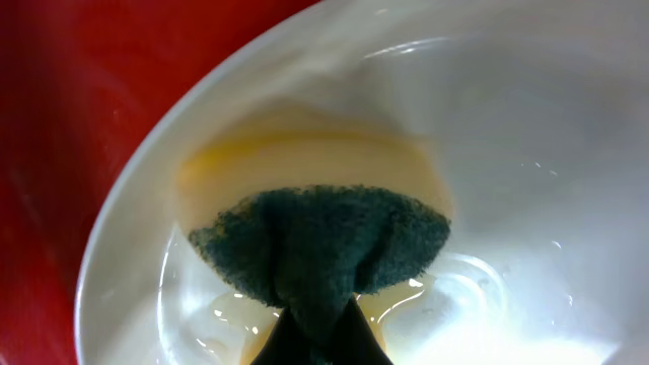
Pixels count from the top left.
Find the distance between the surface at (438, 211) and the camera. 3.4 inches
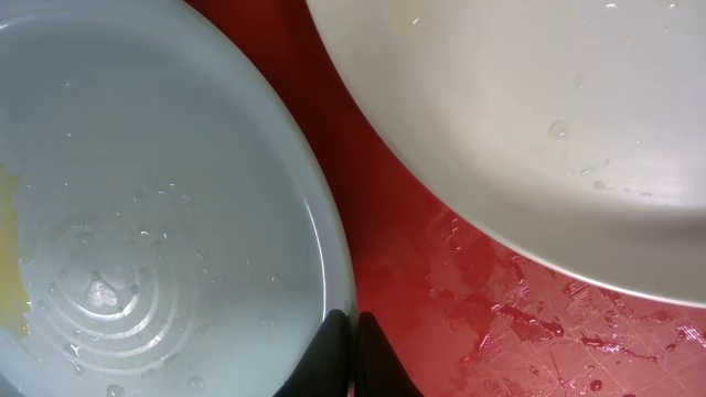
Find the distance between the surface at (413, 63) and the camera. 3.4 inches
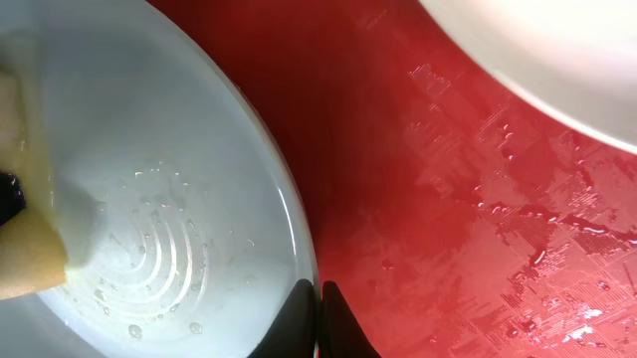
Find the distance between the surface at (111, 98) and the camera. 4.5 inches
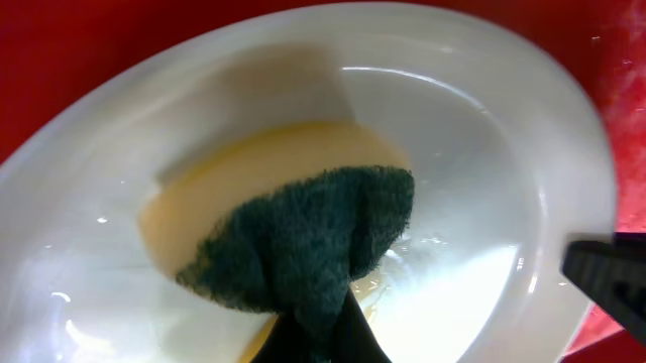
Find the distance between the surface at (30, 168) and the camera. 2.7 inches
